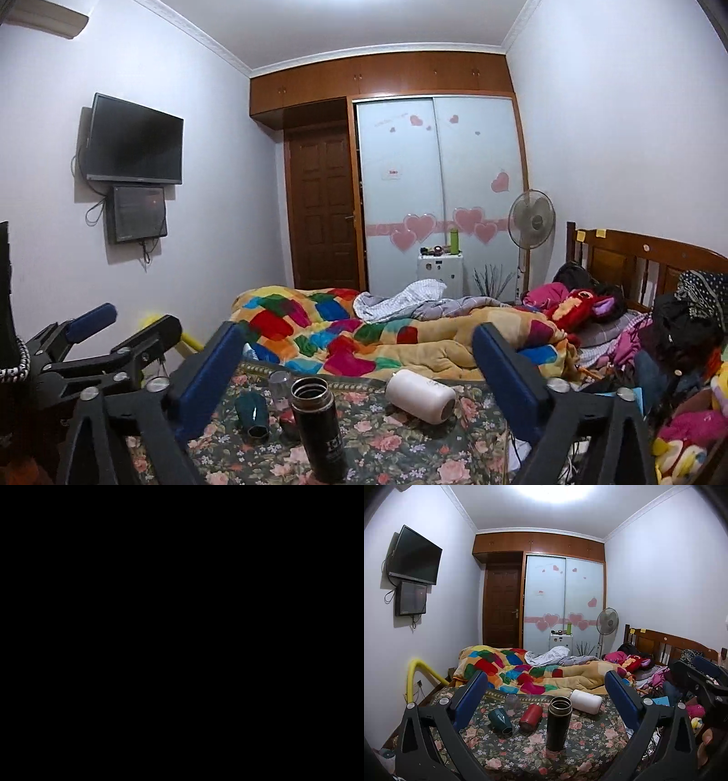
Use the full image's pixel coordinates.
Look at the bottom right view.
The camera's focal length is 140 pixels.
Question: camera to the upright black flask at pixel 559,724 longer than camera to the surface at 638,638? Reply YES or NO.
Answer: NO

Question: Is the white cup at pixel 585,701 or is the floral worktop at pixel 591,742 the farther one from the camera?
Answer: the white cup

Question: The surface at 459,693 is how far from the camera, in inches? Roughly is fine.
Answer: 3 inches

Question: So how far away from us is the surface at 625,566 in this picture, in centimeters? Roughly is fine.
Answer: 176 centimeters

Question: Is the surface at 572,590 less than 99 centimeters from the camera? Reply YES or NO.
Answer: NO

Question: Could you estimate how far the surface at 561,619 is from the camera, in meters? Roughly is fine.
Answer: 2.49 meters

